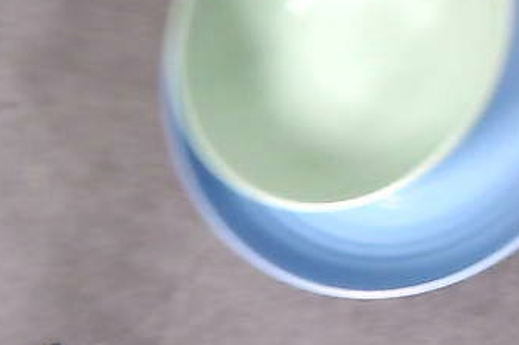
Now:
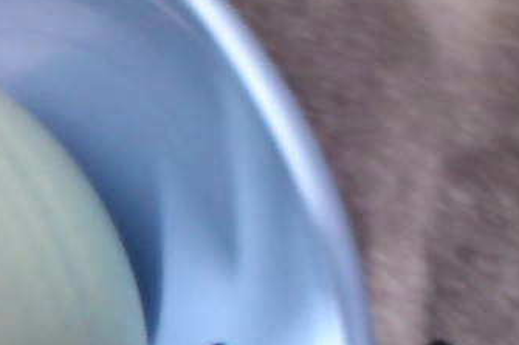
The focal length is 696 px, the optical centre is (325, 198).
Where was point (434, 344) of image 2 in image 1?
on the gripper
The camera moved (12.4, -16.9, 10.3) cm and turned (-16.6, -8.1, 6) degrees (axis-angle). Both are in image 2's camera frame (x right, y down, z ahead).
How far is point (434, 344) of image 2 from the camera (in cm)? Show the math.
Same point in image 1: it moves with the camera, so can't triangulate
Depth by eye ≈ 12.0 cm
